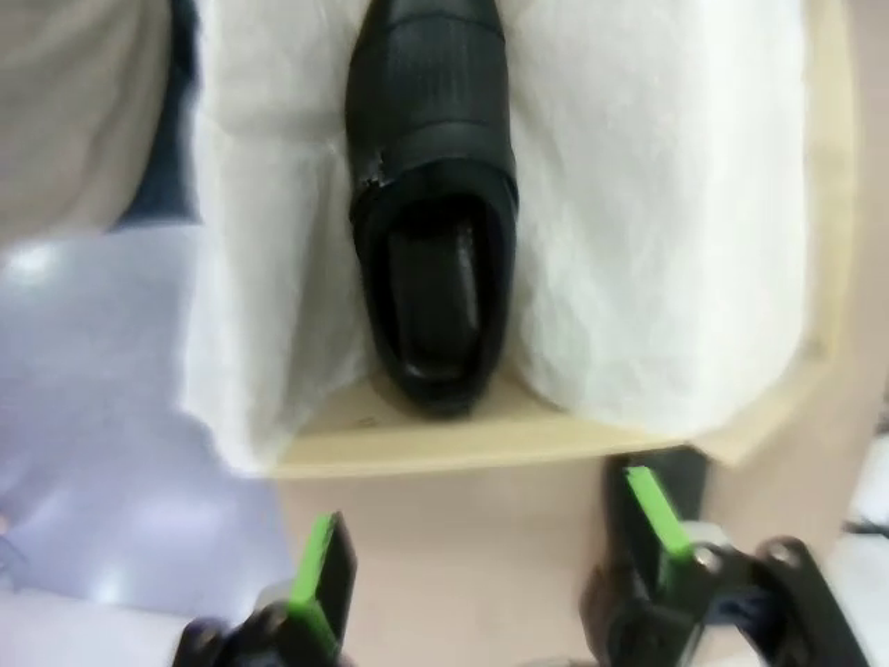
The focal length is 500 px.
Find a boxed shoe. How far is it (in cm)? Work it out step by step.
Pixel: (434, 209)
Edge pixels: (350, 211), (516, 204)
Size in the image = √((516 - 350)² + (211 - 204)²) = 166 px
Real size ≈ 7.5 cm
Depth = focal length × real size / size in the image = 500 × 7.5 / 166 = 22.6 cm
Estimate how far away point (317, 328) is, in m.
0.26
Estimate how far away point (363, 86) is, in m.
0.21
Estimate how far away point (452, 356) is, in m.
0.24
